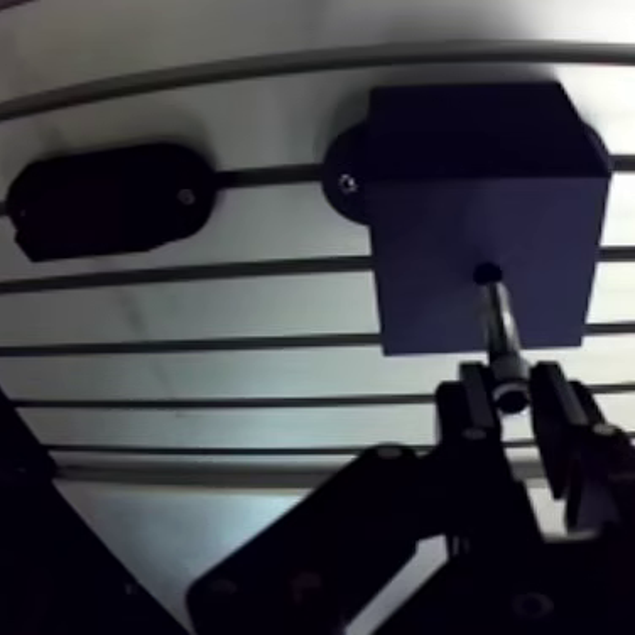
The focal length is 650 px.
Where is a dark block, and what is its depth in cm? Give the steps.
Position in the image: (487, 164)
Endpoints: (369, 221), (604, 215)
Size in the image = sqrt((604 - 369)^2 + (221 - 215)^2) = 235 px
Actual size ≈ 7.3 cm
Depth = focal length * actual size / size in the image = 650 * 7.3 / 235 = 20.2 cm
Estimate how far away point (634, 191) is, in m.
0.267
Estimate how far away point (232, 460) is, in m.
0.418
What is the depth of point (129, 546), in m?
0.492
